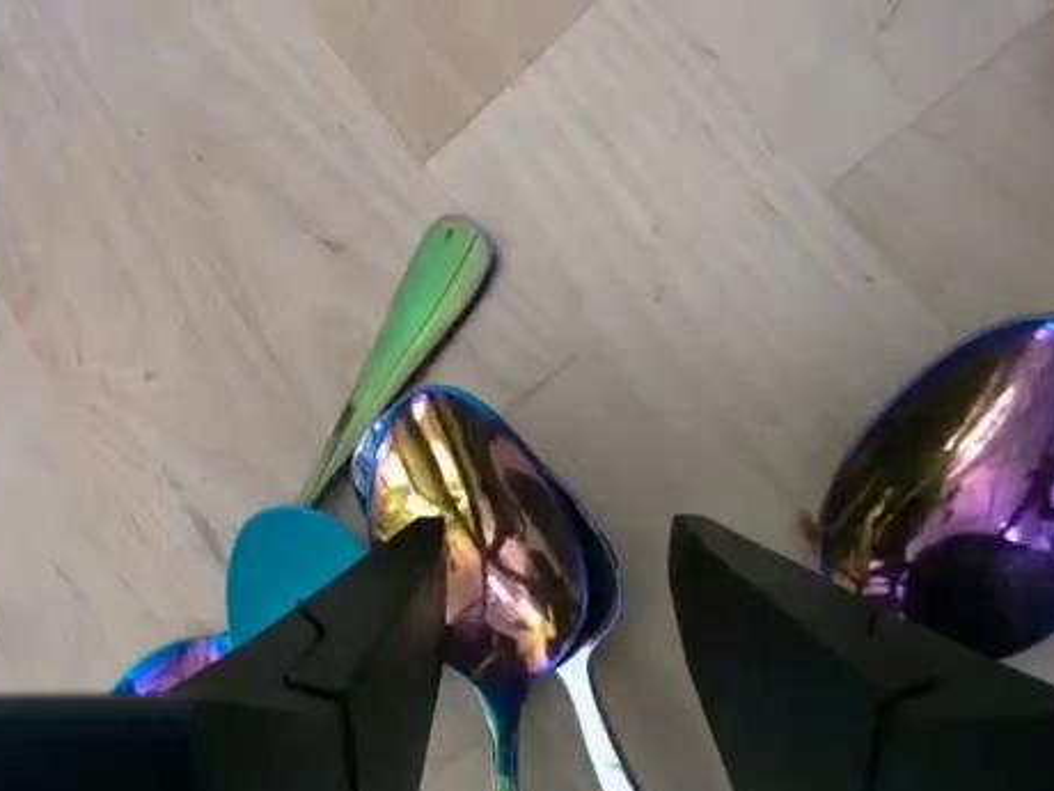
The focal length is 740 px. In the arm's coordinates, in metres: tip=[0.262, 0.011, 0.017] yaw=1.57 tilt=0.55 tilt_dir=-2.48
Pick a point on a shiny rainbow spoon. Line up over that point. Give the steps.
Shiny rainbow spoon: at (486, 546)
Where the gripper would land: (565, 538)
Error right in the image ≈ -0.011 m
Error up in the image ≈ -0.001 m
Image right, in the arm's axes = (cos(yaw), sin(yaw)) = (cos(1.57), sin(1.57)) = (0.001, 1.000)
Image up, in the arm's axes = (-sin(yaw), cos(yaw)) = (-1.000, 0.001)
Move = error right × image right + error up × image up = -0.011 × (0.001, 1.000) + (-0.001) × (-1.000, 0.001) = (0.001, -0.011) m
New position = tip + move = (0.262, 0.011) + (0.001, -0.011) = (0.263, 0.000) m
Length of the move = √(0.001² + (-0.011)²) = 0.011 m
Lined up before the move (within 0.02 m)? 0.011 < 0.02, so yes
